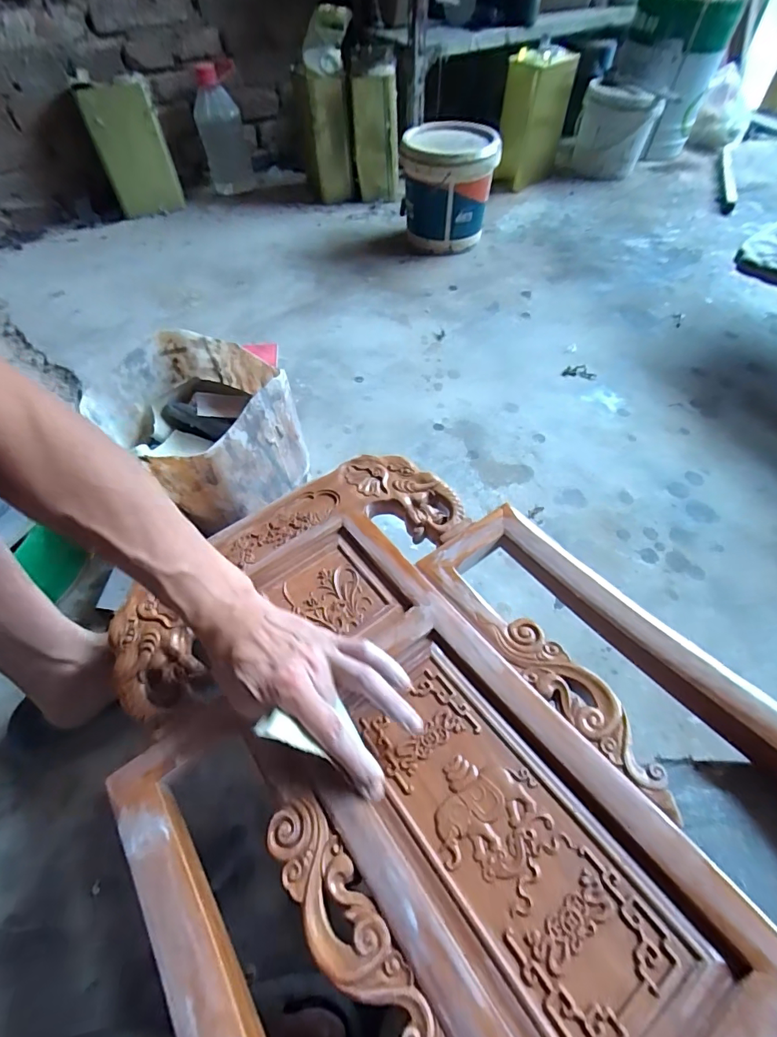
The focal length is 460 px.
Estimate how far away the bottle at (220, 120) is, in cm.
131.2
